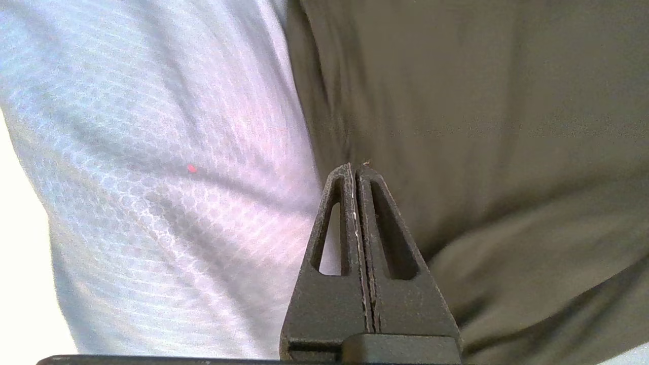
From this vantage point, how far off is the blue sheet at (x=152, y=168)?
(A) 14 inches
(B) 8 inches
B
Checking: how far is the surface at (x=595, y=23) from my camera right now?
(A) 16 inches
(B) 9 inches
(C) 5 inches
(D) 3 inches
B
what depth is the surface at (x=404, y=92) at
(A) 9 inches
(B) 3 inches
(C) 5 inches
A
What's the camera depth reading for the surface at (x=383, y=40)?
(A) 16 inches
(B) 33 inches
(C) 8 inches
C
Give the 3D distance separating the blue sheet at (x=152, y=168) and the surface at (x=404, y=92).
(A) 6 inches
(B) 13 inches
A
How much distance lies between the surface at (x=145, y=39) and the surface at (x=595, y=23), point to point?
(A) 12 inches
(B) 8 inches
A
